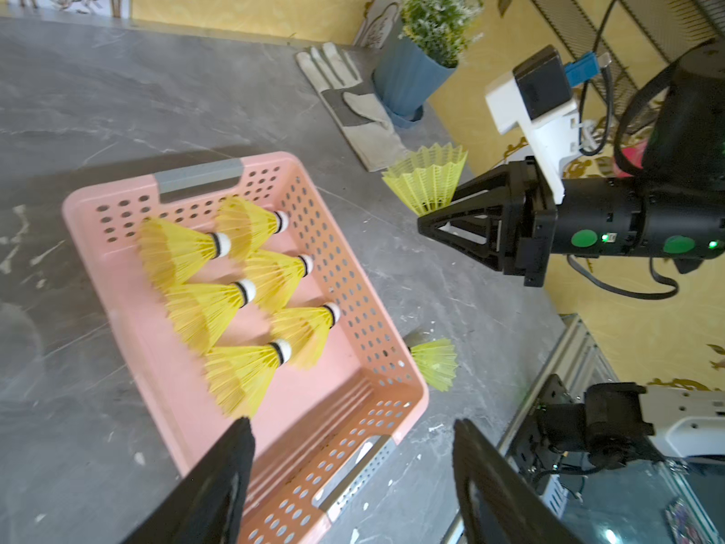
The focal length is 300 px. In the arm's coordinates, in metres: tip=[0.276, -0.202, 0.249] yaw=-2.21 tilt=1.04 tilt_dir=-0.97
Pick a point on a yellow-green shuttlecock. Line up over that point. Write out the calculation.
Yellow-green shuttlecock: at (422, 178)
Where the gripper would land: (220, 435)
Error right in the image ≈ 0.092 m
Error up in the image ≈ 0.172 m
Image right, in the arm's axes = (cos(yaw), sin(yaw)) = (cos(-2.21), sin(-2.21)) = (-0.597, -0.803)
Image up, in the arm's axes = (-sin(yaw), cos(yaw)) = (0.803, -0.597)
Move = error right × image right + error up × image up = 0.092 × (-0.597, -0.803) + 0.172 × (0.803, -0.597) = (0.083, -0.177) m
Goal = tip + move = (0.276, -0.202) + (0.083, -0.177) = (0.359, -0.379) m
Length of the move = √(0.083² + (-0.177)²) = 0.195 m
Lined up before moving (within 0.02 m)? 0.195 ≥ 0.02, so no
